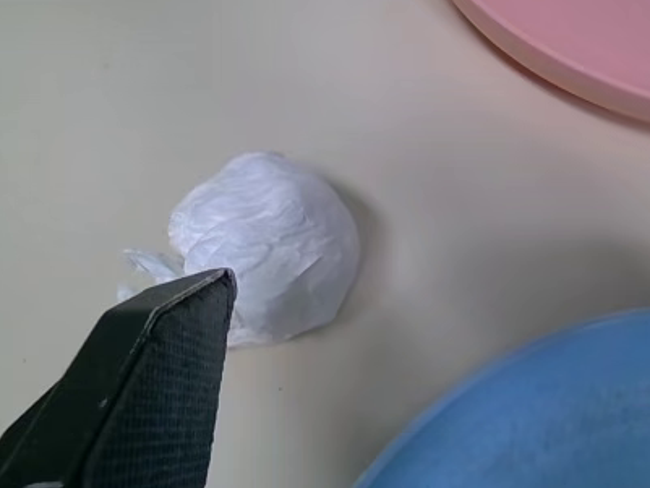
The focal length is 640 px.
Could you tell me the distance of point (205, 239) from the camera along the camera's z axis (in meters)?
0.139

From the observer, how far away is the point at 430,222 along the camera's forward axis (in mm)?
178

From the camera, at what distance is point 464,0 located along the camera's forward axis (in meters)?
0.200

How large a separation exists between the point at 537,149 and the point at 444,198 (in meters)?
0.035

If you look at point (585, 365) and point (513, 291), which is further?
point (513, 291)

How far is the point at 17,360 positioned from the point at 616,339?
0.141 meters

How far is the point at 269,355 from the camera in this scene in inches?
6.23

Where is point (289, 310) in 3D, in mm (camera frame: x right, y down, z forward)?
(-7, 14, 140)

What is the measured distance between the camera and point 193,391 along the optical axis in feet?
0.276

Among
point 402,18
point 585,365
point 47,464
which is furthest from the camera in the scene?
point 402,18

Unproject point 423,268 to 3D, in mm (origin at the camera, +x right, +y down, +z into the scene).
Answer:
(27, 6, 170)

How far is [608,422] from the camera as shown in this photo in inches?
5.41

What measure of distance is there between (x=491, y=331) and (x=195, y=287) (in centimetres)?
9.5

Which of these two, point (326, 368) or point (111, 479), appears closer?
point (111, 479)

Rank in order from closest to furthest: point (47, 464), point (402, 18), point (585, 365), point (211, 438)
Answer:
point (47, 464), point (211, 438), point (585, 365), point (402, 18)

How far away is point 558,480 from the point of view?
5.28 inches

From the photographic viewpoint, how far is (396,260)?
172 mm

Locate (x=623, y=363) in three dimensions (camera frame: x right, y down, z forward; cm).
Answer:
(6.7, 2.7, 13.7)

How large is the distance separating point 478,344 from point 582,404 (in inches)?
1.21

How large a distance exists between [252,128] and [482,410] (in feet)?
0.357

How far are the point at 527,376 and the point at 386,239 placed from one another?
57 mm

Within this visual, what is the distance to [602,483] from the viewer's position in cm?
13.5

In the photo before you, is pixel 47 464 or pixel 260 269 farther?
pixel 260 269
